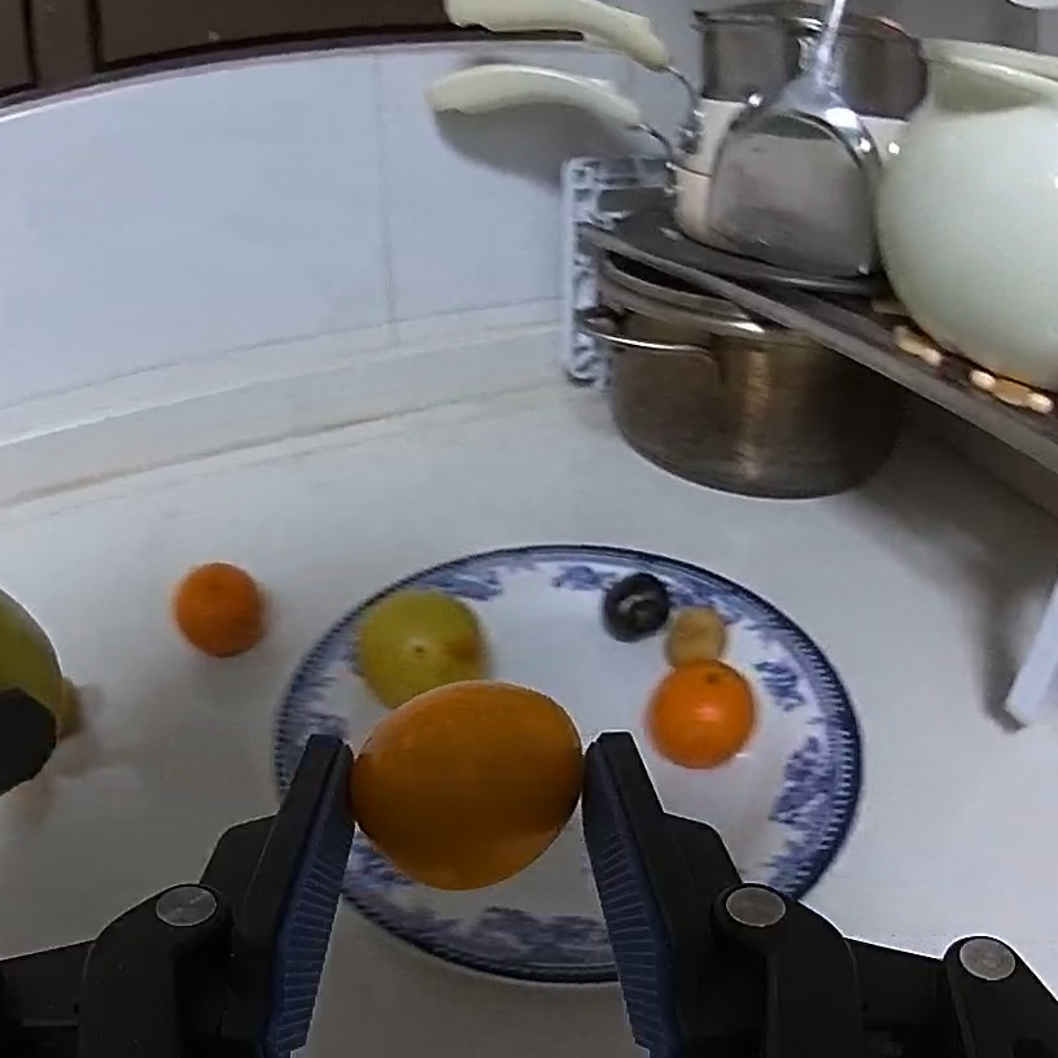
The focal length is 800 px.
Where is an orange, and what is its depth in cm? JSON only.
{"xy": [467, 781], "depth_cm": 10.7}
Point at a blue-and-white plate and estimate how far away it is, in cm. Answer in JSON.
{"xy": [783, 798], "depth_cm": 25.2}
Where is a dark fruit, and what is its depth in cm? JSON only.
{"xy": [639, 606], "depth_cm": 32.6}
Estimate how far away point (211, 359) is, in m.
0.48
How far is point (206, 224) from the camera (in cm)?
44.1
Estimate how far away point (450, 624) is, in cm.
28.5
